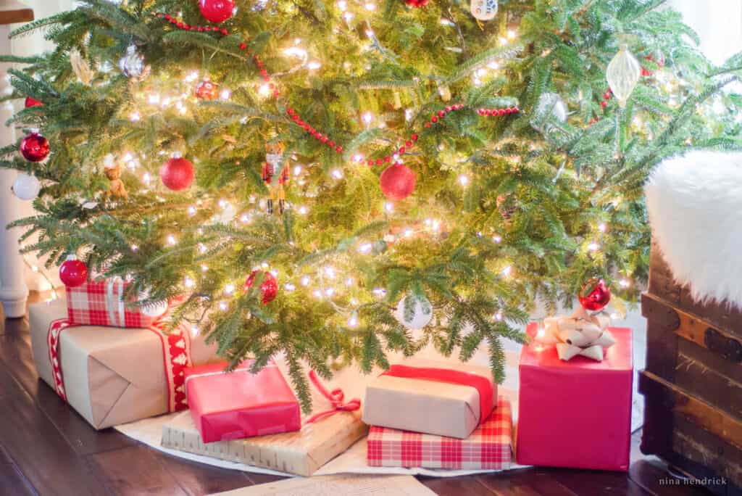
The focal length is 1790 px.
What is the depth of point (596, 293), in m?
3.494
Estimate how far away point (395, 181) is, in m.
3.357
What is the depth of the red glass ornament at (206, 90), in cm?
356.3
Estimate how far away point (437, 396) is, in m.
3.578
